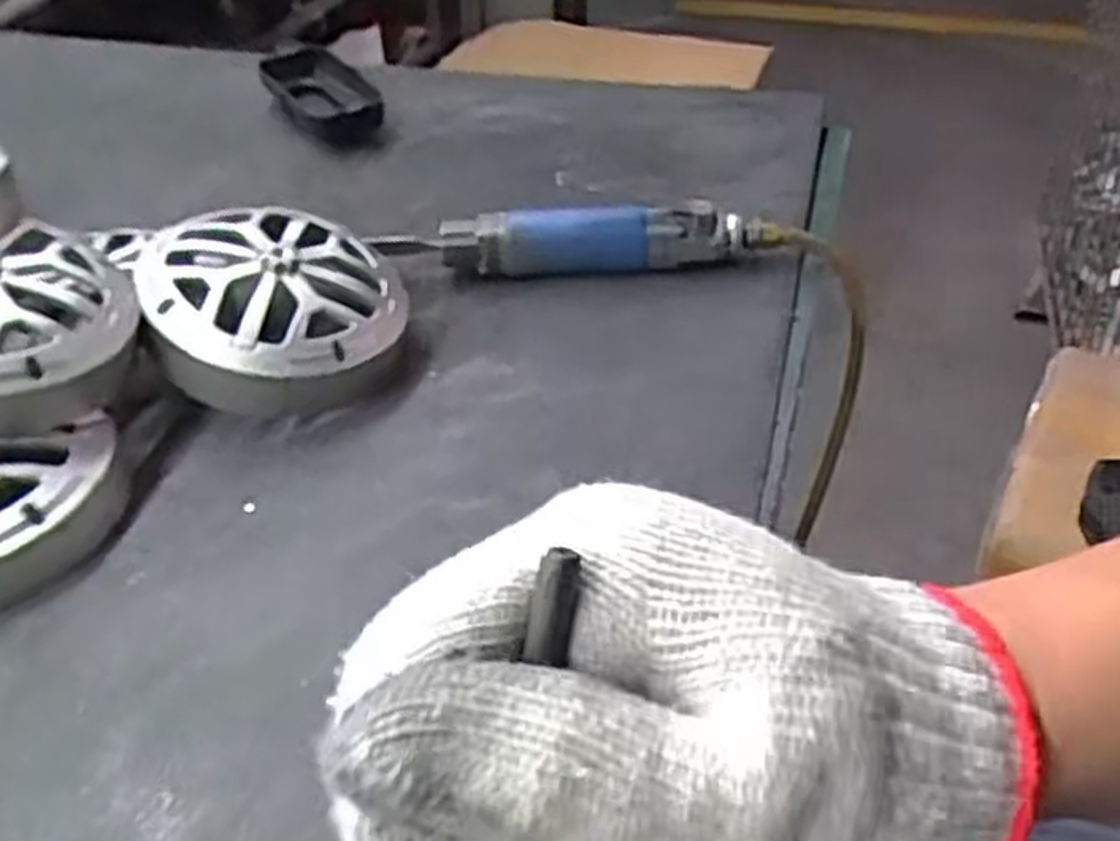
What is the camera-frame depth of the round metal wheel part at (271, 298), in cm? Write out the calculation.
Edge pixels: (141, 310), (410, 312)
Real size parallel to the image plane ≈ 12.5 cm
Size in pixels = √((410 − 141)² + (312 − 310)²) = 269 px
Focal length ≈ 1100 px
Depth = focal length × real size / size in pixels = 1100 × 12.5 / 269 = 51.1 cm
